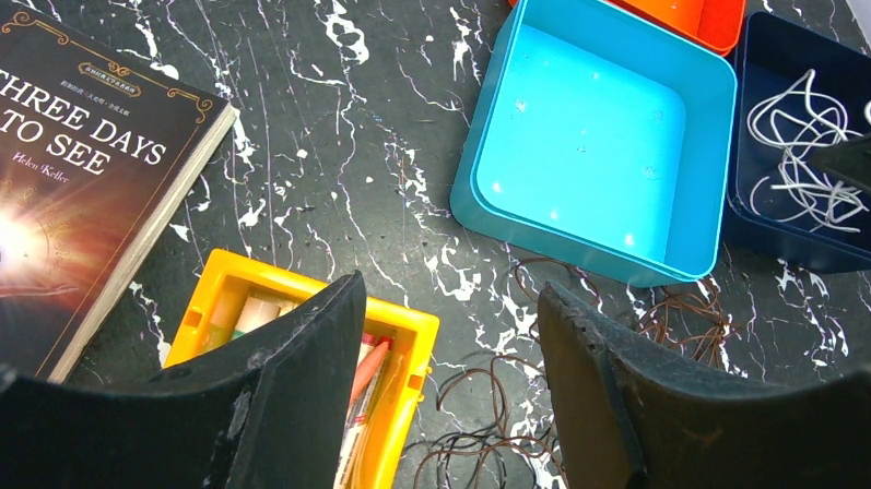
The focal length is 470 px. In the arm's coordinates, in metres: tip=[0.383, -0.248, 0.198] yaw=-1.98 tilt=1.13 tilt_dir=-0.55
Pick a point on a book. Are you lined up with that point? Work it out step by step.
Book: at (77, 183)
Where the gripper would land, going straight down: (396, 308)
Gap right in the picture ≈ -0.181 m
Gap up in the picture ≈ 0.073 m
Picture right, in the arm's axes = (cos(yaw), sin(yaw)) = (cos(-1.98), sin(-1.98)) = (-0.398, -0.917)
Picture up, in the arm's axes = (-sin(yaw), cos(yaw)) = (0.917, -0.398)
Move = gap right × picture right + gap up × picture up = -0.181 × (-0.398, -0.917) + 0.073 × (0.917, -0.398) = (0.139, 0.137) m
New position = tip + move = (0.383, -0.248) + (0.139, 0.137) = (0.522, -0.111) m
Distance to move = √(0.139² + 0.137²) = 0.195 m
Lined up (within 0.02 m)? 0.195 ≥ 0.02, so no
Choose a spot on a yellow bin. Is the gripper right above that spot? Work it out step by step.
Yellow bin: at (410, 331)
Where the gripper would land, going straight down: (396, 308)
Gap right in the picture ≈ 0.008 m
Gap up in the picture ≈ -0.012 m
Picture right, in the arm's axes = (cos(yaw), sin(yaw)) = (cos(-1.98), sin(-1.98)) = (-0.398, -0.917)
Picture up, in the arm's axes = (-sin(yaw), cos(yaw)) = (0.917, -0.398)
Move = gap right × picture right + gap up × picture up = 0.008 × (-0.398, -0.917) + (-0.012) × (0.917, -0.398) = (-0.014, -0.003) m
New position = tip + move = (0.383, -0.248) + (-0.014, -0.003) = (0.369, -0.251) m
Distance to move = √((-0.014)² + (-0.003)²) = 0.014 m
Lined up (within 0.02 m)? 0.014 < 0.02, so yes
